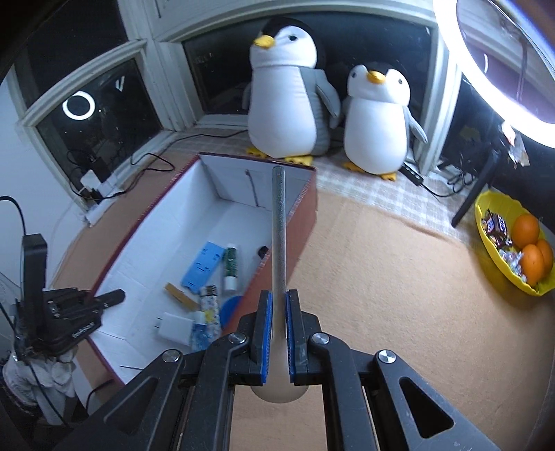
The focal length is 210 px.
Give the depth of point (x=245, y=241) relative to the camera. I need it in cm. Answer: approximately 31.6 centimeters
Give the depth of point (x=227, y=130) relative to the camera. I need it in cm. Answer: approximately 54.6 centimeters
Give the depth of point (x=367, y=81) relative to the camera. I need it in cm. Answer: approximately 24.3 centimeters
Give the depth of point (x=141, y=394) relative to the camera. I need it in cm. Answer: approximately 4.4 centimeters
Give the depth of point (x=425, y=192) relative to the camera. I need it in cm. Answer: approximately 33.3 centimeters
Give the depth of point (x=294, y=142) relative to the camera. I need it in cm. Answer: approximately 37.1 centimeters
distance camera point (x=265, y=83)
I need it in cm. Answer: approximately 30.6 centimeters
